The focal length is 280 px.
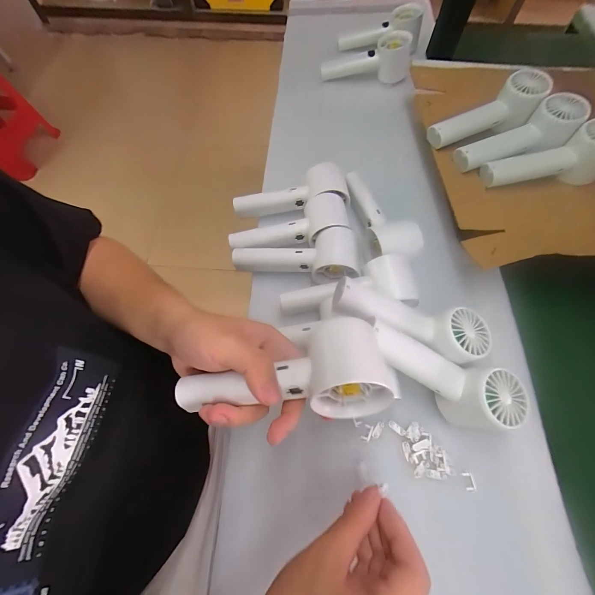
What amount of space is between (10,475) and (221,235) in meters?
2.254

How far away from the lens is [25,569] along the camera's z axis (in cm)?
18.5

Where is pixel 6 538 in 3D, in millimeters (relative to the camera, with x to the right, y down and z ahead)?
(-185, 153, 179)

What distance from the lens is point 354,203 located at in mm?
406

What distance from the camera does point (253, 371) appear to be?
0.646 feet

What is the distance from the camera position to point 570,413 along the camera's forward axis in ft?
1.239

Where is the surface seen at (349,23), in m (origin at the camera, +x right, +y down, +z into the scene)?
(0.128, -0.674, 0.693)

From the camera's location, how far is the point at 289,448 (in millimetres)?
307

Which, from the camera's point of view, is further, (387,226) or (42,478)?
(387,226)

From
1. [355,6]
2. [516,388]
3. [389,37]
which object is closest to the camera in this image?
[516,388]

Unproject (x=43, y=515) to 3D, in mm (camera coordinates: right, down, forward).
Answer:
(-181, 155, 200)

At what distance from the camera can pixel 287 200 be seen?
39.6cm

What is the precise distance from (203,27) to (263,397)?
2.353 meters

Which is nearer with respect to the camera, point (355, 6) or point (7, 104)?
point (355, 6)

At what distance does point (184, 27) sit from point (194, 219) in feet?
3.838

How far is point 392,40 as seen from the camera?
525 mm

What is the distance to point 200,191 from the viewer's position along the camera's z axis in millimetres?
2095

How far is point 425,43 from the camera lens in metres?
0.585

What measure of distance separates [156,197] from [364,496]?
240.3 centimetres

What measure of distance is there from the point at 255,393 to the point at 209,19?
239.9 cm

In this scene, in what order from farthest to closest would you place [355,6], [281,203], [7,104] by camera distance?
[7,104] → [355,6] → [281,203]

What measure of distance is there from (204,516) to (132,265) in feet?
1.199

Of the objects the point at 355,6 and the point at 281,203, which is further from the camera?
the point at 355,6
